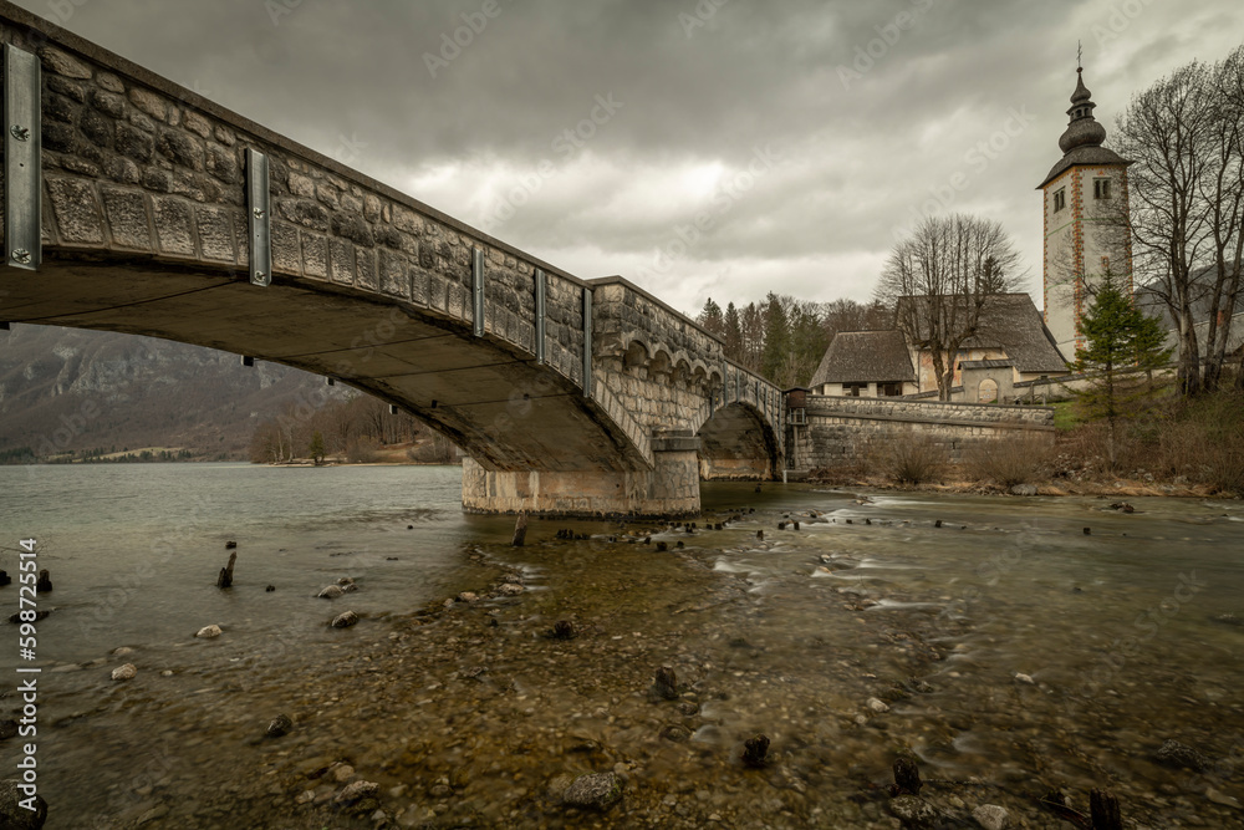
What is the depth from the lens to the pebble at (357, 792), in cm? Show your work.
Edges: (335, 799), (378, 784)
Physical size across the view ≈ 18.7 cm
Size in the image = √((378 - 335)² + (799 - 784)²) = 46 px
Focal length ≈ 570 px
Distance from the camera = focal length × physical size / size in the image = 570 × 18.7 / 46 = 231.7 cm
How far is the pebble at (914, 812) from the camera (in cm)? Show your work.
Edges: (889, 806), (940, 815)
Physical size across the view ≈ 19.9 cm
Size in the image = √((940 - 889)² + (815 - 806)²) = 52 px
Distance from the camera = focal length × physical size / size in the image = 570 × 19.9 / 52 = 218.1 cm
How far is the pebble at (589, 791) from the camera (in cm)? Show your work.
Edges: (563, 792), (622, 792)
Physical size across the view ≈ 23.7 cm
Size in the image = 622 - 563 = 59 px
Distance from the camera = focal length × physical size / size in the image = 570 × 23.7 / 59 = 229.0 cm
